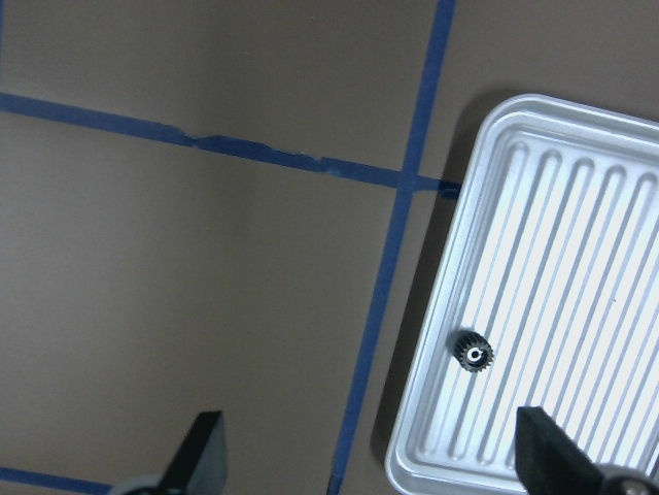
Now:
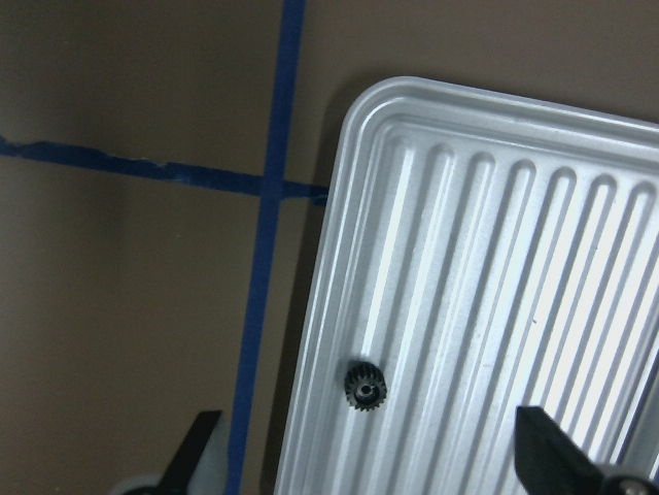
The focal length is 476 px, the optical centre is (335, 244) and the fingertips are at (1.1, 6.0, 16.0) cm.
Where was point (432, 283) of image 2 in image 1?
[534, 266]
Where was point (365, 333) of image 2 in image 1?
[474, 307]
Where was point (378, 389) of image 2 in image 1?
[487, 353]
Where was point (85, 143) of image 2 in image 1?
[254, 139]
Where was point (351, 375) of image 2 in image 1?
[463, 342]
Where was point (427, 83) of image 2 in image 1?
[548, 99]
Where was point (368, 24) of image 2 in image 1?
[499, 50]
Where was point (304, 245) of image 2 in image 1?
[429, 231]
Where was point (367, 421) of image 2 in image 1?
[474, 381]
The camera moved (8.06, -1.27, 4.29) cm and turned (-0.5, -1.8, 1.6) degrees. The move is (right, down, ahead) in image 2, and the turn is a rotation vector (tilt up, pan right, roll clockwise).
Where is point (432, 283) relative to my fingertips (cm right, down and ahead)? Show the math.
Match in image 1: (534, 266)
Lens distortion: small
Corrected for the turn = (534, 266) rotated by (0.5, 1.8, -1.6) degrees = (552, 256)
Disparity in x = 552 - 432 = 120 px
Pixels from centre = 552 - 335 = 217 px
Depth = (focal length * move right - pixels from centre * move ahead) / disparity = (476 * 8.06 - 217 * 4.29) / 120 = (3836.56 - 930.93) / 120 = 2905.63 / 120 = 24.2 cm
Right of the camera = (x - centre x) * depth / focal length = (432 - 335) * 24.2 / 476 = 4.9 cm
Down from the camera = (y - centre y) * depth / focal length = (283 - 244) * 24.2 / 476 = 2.0 cm
Offset = (right, down, depth) - fingertips = (4.9, 2.0, 24.2) - (1.1, 6.0, 16.0) = (3.8, -4.0, 8.2) cm
Would closing now pinch that exact spot? no
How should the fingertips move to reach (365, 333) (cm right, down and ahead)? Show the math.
Match in image 1: (474, 307)
Lens distortion: small
Corrected for the turn = (474, 307) rotated by (0.5, 1.8, -1.6) degrees = (492, 299)
Disparity in x = 492 - 365 = 127 px
Pixels from centre = 492 - 335 = 157 px
Depth = (focal length * move right - pixels from centre * move ahead) / disparity = (476 * 8.06 - 157 * 4.29) / 127 = (3836.56 - 673.53) / 127 = 3163.03 / 127 = 24.9 cm
Right of the camera = (x - centre x) * depth / focal length = (365 - 335) * 24.9 / 476 = 1.6 cm
Down from the camera = (y - centre y) * depth / focal length = (333 - 244) * 24.9 / 476 = 4.7 cm
Offset = (right, down, depth) - fingertips = (1.6, 4.7, 24.9) - (1.1, 6.0, 16.0) = (0.5, -1.3, 8.9) cm
Would closing now pinch that exact spot? no
